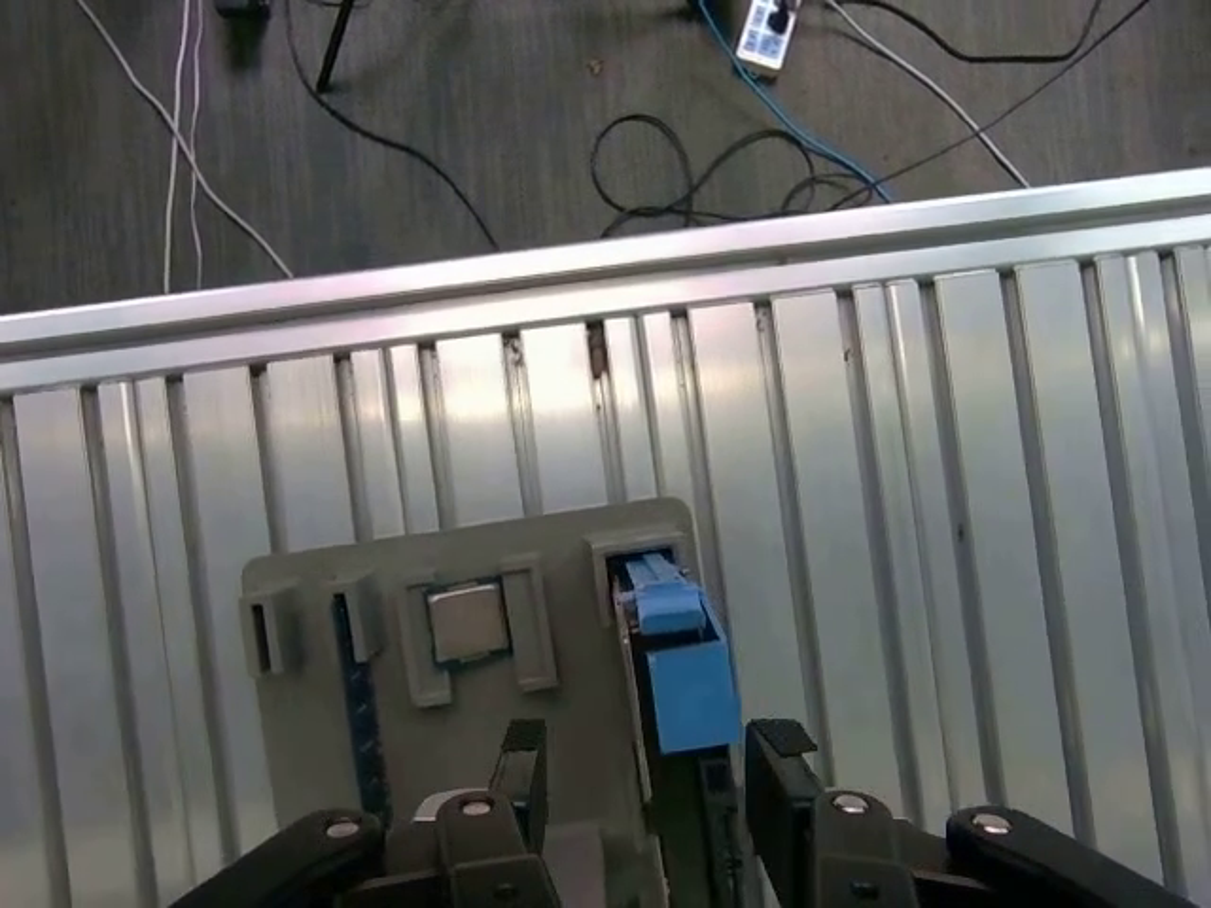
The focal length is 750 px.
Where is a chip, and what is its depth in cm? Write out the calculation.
Position in the image: (464, 621)
Edge pixels: (462, 586), (473, 661)
Span in the image = sqrt((473 - 462)**2 + (661 - 586)**2) = 76 px
Real span ~ 3.3 cm
Distance from the camera = focal length * real span / span in the image = 750 * 3.3 / 76 = 32.6 cm
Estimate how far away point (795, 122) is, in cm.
120.8
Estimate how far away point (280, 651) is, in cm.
31.9
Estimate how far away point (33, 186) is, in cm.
119.7
